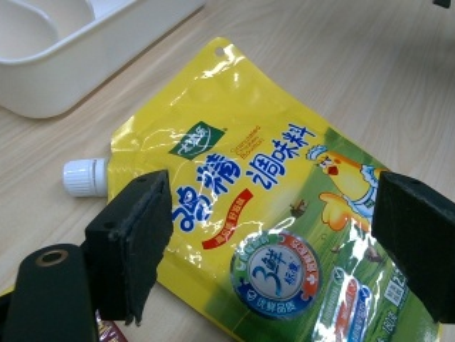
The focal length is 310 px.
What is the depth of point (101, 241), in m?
0.06
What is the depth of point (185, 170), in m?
0.17
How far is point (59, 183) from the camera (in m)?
0.18
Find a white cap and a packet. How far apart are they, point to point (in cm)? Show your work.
White cap: pixel (86, 177), depth: about 16.0 cm
Packet: pixel (276, 264), depth: about 14.8 cm
Offset in the image plane: about 10.6 cm
Depth offset = 16.0 - 14.8 = 1.2 cm
Total distance = sqrt(offset in the image plane^2 + depth offset^2) = sqrt(10.6^2 + 1.2^2) = 10.7 cm
